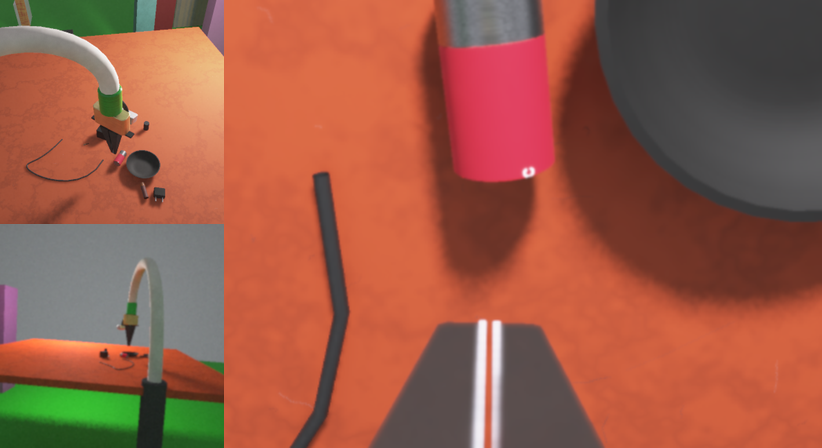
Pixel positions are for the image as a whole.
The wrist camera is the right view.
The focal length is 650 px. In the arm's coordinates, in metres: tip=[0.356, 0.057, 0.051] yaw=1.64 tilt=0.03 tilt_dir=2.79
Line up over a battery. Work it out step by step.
Battery: pixel (494, 68)
Where the gripper would land: (488, 179)
Gap right in the picture ≈ 0.001 m
Gap up in the picture ≈ 0.037 m
Picture right, in the arm's axes = (cos(yaw), sin(yaw)) = (cos(1.64), sin(1.64)) = (-0.069, 0.998)
Picture up, in the arm's axes = (-sin(yaw), cos(yaw)) = (-0.998, -0.069)
Move = gap right * picture right + gap up * picture up = 0.001 * (-0.069, 0.998) + 0.037 * (-0.998, -0.069) = (-0.037, -0.002) m
New position = tip + move = (0.356, 0.057) + (-0.037, -0.002) = (0.319, 0.055) m
Length of the move = sqrt((-0.037)^2 + (-0.002)^2) = 0.037 m
Lined up already (within 0.02 m)? 0.037 >= 0.02, so no
